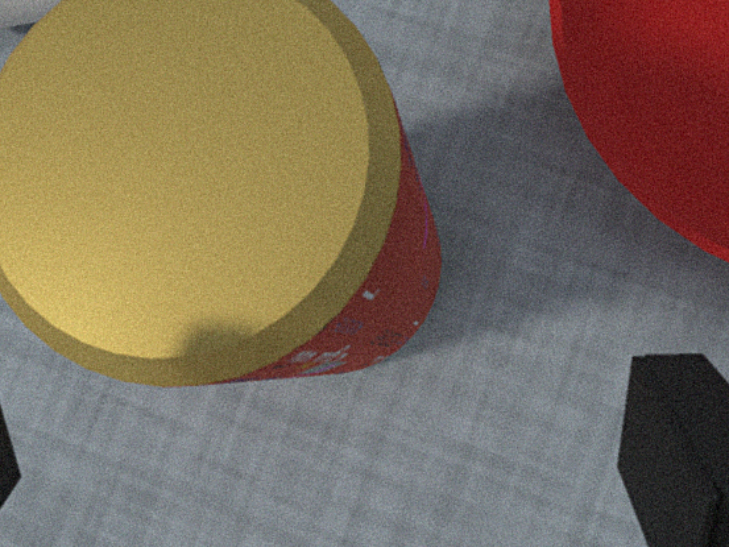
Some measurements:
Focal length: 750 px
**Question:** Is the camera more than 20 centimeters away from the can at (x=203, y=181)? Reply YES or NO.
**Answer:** NO

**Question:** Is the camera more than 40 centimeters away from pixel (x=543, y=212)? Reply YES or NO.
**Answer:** NO

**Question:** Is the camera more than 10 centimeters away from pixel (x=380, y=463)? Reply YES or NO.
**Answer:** YES

